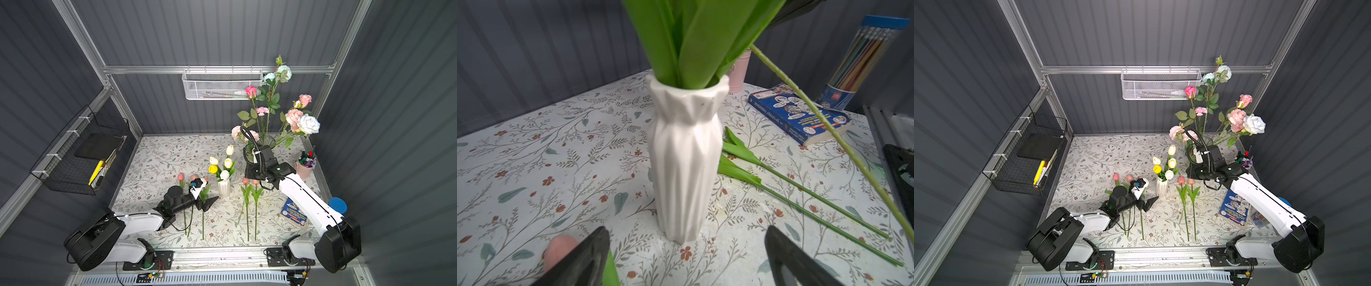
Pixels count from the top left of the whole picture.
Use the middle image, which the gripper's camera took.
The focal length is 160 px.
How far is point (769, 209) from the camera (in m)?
0.235
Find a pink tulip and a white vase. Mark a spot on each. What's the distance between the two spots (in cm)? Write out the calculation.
Pink tulip: at (560, 249), depth ≈ 16.2 cm
White vase: at (684, 161), depth ≈ 10.6 cm
Difference in the image plane ≈ 15.6 cm
Depth difference = 16.2 − 10.6 = 5.6 cm
Straight-line distance = √(difference in the image plane² + depth difference²) = √(15.6² + 5.6²) = 16.6 cm
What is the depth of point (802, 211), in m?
0.232
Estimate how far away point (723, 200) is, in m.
0.242
